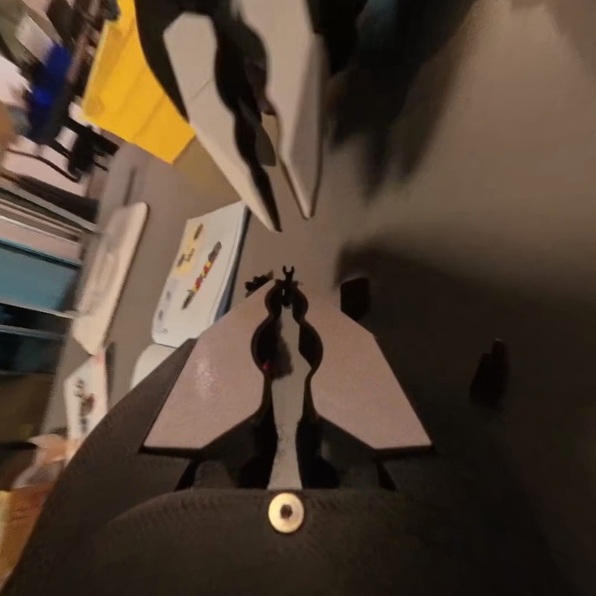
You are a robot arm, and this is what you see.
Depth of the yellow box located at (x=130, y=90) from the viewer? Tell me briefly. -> 31.3 cm, roughly.
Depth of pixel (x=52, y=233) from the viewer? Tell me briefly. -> 360.1 cm, roughly.
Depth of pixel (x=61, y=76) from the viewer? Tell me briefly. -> 172.5 cm, roughly.
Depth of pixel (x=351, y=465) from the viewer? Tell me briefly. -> 6.7 cm, roughly.
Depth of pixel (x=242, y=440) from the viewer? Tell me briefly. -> 6.6 cm, roughly.
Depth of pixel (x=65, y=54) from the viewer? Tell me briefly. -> 173.6 cm, roughly.
